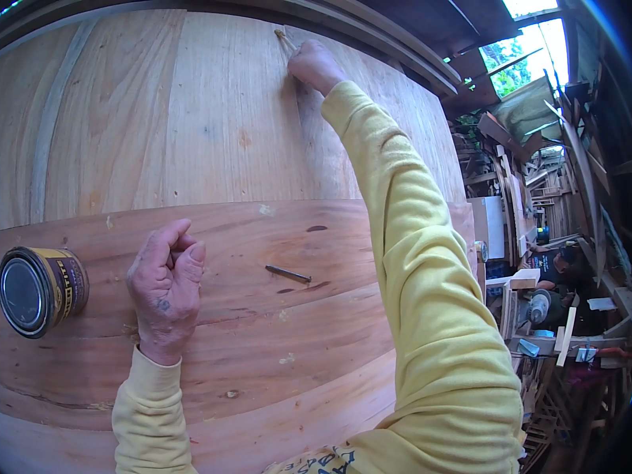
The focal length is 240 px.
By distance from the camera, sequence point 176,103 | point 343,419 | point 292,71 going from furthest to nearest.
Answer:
point 343,419 > point 292,71 > point 176,103

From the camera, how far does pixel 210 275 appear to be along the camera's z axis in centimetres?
28.4

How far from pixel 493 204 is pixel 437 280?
2.345 meters

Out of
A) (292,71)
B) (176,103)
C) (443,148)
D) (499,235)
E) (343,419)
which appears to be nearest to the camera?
(176,103)

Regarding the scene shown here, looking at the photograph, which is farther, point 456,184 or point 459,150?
point 459,150

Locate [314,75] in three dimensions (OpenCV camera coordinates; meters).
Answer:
(0.004, -0.239, 0.303)

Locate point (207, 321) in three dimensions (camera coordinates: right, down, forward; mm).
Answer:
(-137, 109, 276)

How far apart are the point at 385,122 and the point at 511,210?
214.6 centimetres

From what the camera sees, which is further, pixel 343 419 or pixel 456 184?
pixel 456 184

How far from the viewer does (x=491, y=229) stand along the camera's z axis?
6.310 ft

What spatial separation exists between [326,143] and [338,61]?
251 millimetres

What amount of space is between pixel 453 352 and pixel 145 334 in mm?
277

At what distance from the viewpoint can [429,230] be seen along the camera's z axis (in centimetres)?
22.3

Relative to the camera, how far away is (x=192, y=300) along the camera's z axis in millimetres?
202

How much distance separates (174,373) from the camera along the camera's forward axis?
20.2cm

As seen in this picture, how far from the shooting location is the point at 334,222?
0.395 meters

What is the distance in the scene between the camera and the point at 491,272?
2159mm

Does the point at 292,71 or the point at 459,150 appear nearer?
the point at 292,71

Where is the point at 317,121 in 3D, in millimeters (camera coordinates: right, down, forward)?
(5, -203, 395)

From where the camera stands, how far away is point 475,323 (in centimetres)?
16.4

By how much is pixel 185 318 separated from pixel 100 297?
136 mm

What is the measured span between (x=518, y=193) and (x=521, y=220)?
0.845ft

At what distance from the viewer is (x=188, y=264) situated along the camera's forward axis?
21.0 cm
